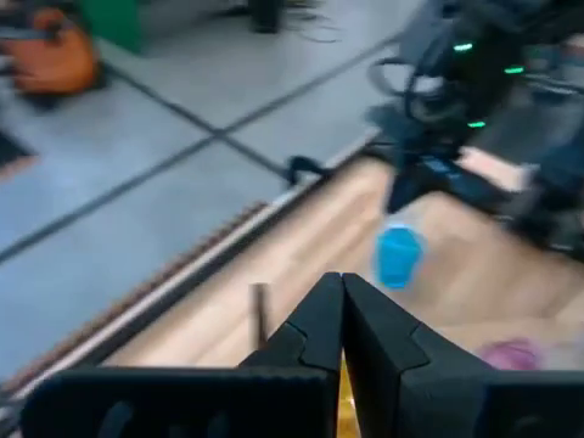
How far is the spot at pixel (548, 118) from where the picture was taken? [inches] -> Its depth is about 94.9 in.
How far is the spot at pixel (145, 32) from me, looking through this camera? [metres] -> Looks like 3.328 m.
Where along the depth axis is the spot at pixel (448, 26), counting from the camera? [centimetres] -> Close to 32.9 cm.
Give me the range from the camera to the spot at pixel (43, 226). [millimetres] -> 1908 mm, roughly.
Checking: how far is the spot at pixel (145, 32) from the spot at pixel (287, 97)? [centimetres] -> They're about 149.8 cm apart.
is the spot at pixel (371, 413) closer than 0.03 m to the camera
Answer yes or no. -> no
